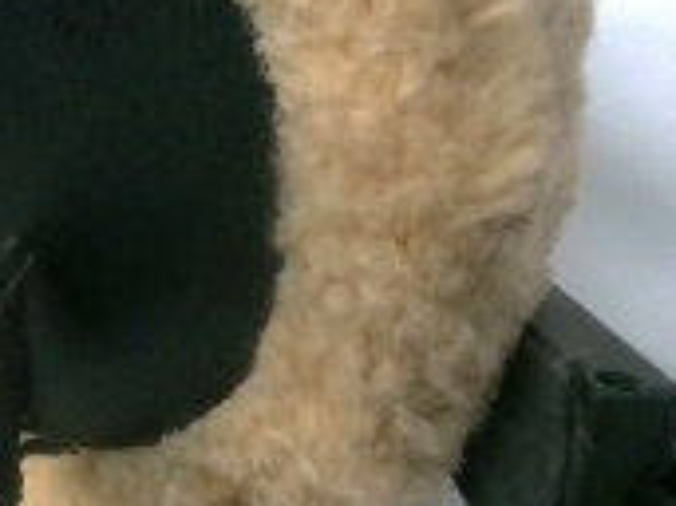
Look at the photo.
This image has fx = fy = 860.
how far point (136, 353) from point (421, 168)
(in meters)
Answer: about 0.040 m
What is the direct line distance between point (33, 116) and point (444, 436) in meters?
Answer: about 0.051 m
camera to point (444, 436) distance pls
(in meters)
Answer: about 0.081 m
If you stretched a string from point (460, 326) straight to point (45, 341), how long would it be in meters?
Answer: about 0.050 m
